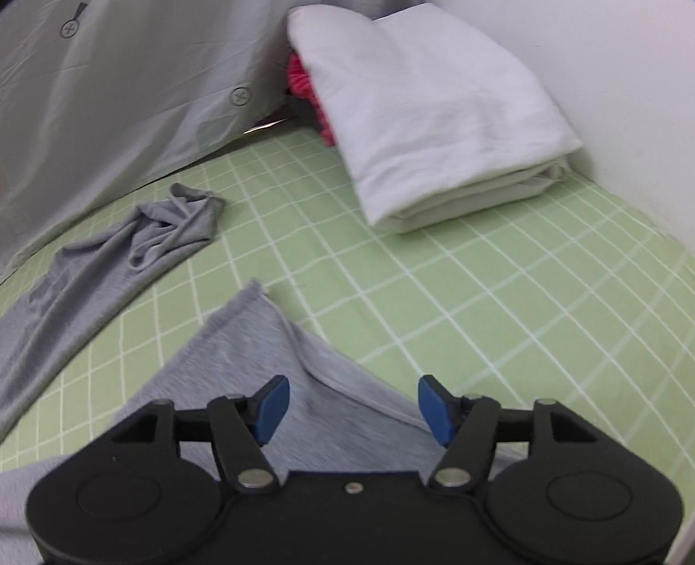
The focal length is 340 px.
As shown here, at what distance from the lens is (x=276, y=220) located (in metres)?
0.307

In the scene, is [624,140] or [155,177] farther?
[155,177]

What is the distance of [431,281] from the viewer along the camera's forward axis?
0.762ft

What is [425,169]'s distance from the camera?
23.7 cm

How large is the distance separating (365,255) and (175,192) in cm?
22.8

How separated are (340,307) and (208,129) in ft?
1.174

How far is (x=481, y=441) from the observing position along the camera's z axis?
65 mm

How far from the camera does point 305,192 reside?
33.6cm

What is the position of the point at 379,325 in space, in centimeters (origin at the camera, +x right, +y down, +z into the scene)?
(2.0, 2.7, 21.2)

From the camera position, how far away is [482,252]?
247 millimetres

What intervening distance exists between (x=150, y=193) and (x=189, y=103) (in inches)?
5.52

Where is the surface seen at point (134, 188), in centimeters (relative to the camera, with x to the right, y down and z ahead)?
(-32.9, -14.8, 42.9)

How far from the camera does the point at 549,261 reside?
233 millimetres

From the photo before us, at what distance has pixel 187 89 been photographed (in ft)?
1.237

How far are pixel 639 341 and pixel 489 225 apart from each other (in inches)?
6.28

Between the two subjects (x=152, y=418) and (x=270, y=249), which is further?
(x=270, y=249)

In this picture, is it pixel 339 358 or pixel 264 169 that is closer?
pixel 339 358
